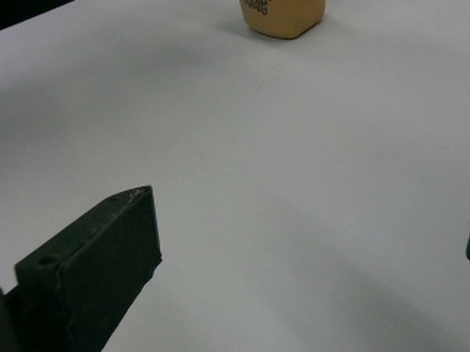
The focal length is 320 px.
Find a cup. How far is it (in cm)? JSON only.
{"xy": [282, 15], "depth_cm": 28.5}
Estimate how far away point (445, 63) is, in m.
0.24
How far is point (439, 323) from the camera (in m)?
0.13
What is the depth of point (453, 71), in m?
0.23
